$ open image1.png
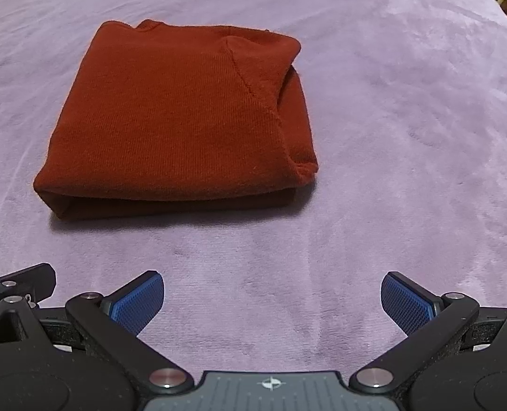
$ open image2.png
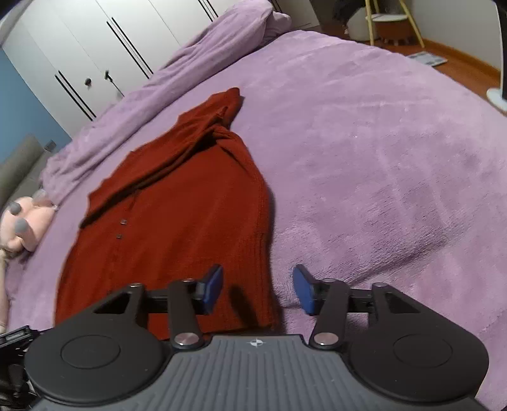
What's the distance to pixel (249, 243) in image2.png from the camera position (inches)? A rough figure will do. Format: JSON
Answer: {"value_in": 7}
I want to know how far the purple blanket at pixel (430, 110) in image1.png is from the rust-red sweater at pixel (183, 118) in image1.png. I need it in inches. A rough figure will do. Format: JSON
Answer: {"value_in": 10}
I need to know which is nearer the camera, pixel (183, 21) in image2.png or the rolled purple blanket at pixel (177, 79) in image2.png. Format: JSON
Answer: {"value": "rolled purple blanket at pixel (177, 79) in image2.png"}
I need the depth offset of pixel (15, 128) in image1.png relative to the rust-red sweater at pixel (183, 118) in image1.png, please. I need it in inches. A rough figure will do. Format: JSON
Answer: {"value_in": 3}
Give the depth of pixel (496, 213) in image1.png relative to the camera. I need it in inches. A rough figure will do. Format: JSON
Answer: {"value_in": 10}
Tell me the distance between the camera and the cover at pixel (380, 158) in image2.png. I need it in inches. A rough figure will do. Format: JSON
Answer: {"value_in": 7}
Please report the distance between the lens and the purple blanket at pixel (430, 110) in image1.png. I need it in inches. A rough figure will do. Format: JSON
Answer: {"value_in": 13}
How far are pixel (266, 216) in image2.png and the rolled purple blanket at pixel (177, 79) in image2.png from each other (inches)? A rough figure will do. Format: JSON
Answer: {"value_in": 31}
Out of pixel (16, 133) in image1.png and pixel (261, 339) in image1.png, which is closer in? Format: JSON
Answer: {"value": "pixel (261, 339) in image1.png"}
